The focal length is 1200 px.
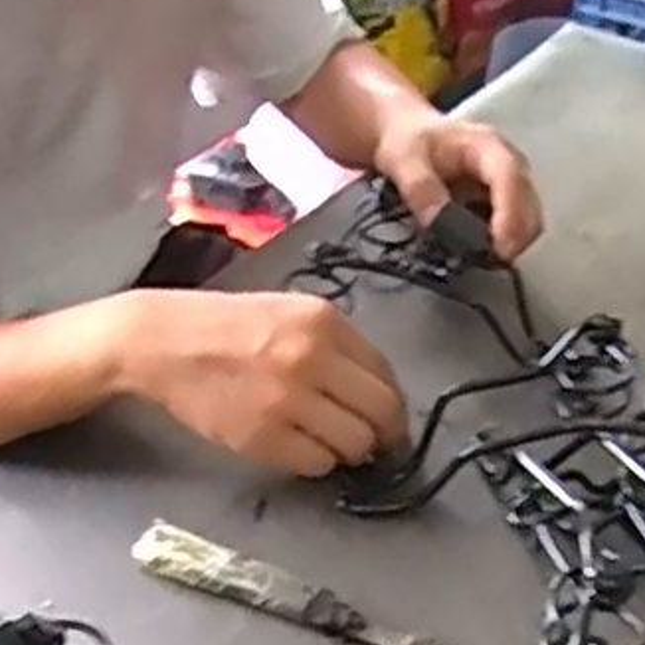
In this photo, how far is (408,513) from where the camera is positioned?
621mm

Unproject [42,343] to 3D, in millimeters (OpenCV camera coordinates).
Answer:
(-147, 11, 638)

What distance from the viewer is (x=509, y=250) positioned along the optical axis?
2.264 ft

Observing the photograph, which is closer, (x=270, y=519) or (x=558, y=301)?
(x=270, y=519)

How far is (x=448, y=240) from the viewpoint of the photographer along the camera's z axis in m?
0.698

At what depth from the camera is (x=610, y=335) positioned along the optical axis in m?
0.641

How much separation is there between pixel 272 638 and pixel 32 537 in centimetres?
14.3

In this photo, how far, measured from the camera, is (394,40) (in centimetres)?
257.7

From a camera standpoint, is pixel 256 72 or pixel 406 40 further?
pixel 406 40

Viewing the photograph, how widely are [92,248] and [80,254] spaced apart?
0.013m

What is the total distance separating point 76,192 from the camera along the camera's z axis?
0.988 m

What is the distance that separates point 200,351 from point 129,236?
0.466 meters

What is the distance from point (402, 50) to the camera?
2.600m

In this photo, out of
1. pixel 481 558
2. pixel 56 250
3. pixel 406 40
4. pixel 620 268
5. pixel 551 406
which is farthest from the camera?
pixel 406 40

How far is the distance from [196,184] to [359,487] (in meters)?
0.806

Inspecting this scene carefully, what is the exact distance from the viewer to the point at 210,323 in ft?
2.013

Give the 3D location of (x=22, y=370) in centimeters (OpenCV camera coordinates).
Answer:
(-15.7, 2.6, 63.5)

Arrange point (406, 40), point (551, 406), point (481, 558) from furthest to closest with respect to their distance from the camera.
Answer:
point (406, 40) → point (551, 406) → point (481, 558)

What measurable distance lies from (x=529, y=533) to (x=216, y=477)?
6.87 inches

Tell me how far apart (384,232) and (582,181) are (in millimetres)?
188

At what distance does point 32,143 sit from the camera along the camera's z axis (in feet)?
3.025

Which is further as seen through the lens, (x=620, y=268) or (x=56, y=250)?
(x=56, y=250)

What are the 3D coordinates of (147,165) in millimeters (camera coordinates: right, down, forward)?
(-149, -134, 1038)
